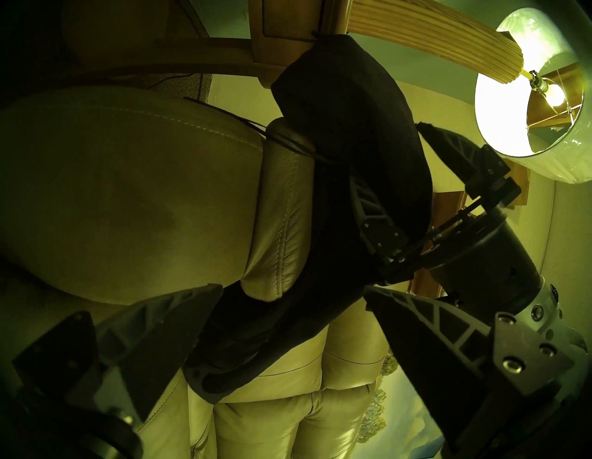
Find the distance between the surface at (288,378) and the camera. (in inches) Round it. Roughly 27in.
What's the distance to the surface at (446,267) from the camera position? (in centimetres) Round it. Roughly 16cm from the viewpoint.
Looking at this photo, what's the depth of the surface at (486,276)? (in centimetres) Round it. It's roughly 15cm from the lens.
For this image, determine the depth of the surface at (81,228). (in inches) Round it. 4in from the camera.
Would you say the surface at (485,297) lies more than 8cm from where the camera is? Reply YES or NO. YES
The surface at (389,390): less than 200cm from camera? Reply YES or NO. YES
